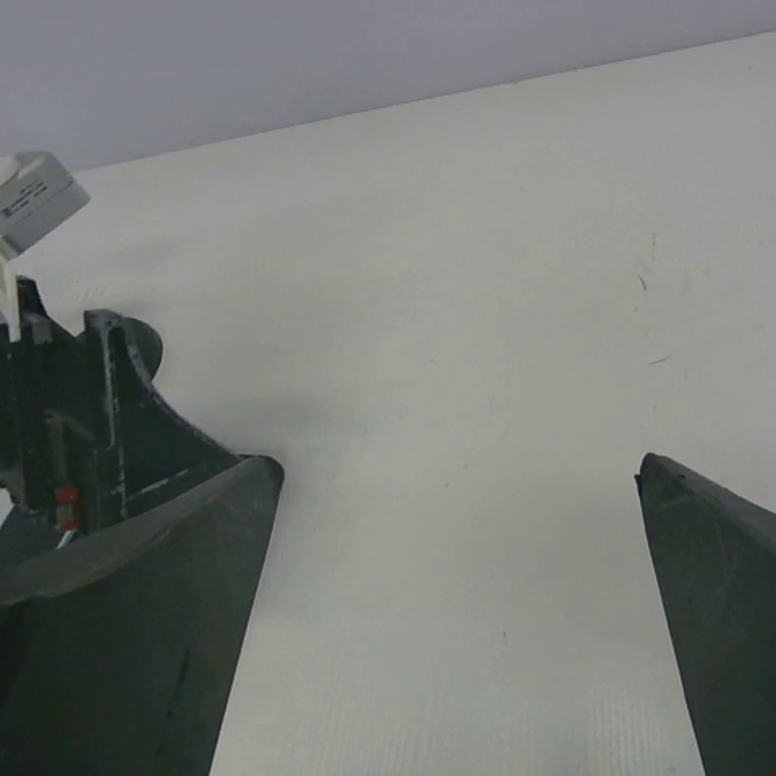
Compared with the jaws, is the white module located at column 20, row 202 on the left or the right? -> From what I can see, left.
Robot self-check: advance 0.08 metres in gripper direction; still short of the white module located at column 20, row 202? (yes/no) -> yes
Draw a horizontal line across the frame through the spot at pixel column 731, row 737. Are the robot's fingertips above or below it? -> In the frame, the robot's fingertips are above the spot at pixel column 731, row 737.
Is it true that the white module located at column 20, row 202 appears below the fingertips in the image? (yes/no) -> No.
